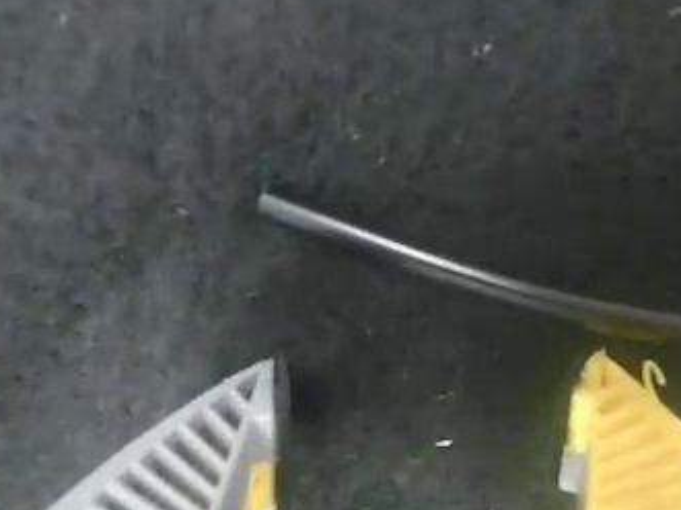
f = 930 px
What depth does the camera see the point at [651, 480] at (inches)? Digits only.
3.7
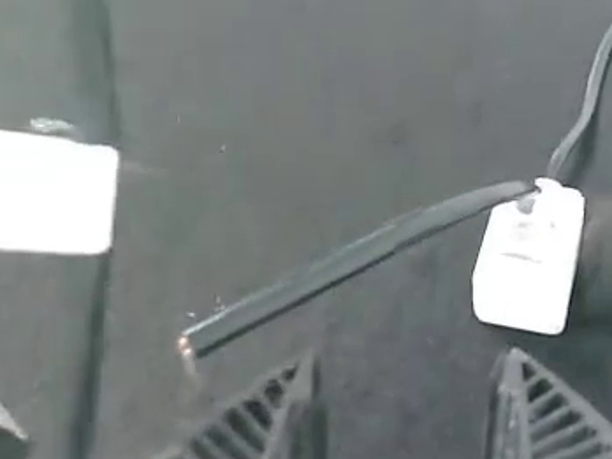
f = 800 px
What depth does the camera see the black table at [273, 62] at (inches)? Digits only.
13.8
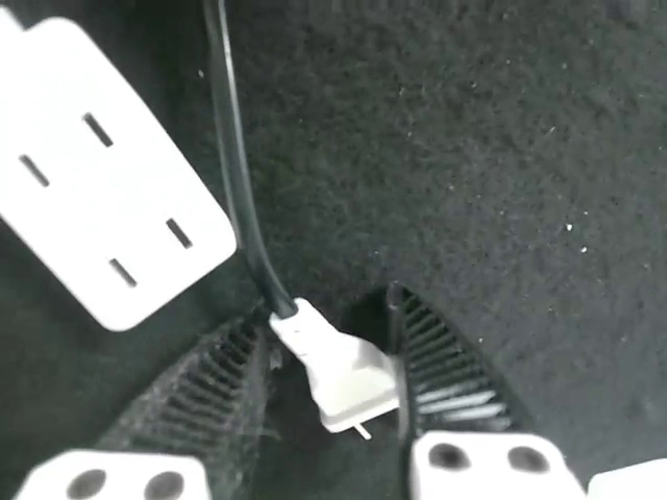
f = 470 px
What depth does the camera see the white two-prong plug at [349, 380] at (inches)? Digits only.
4.3
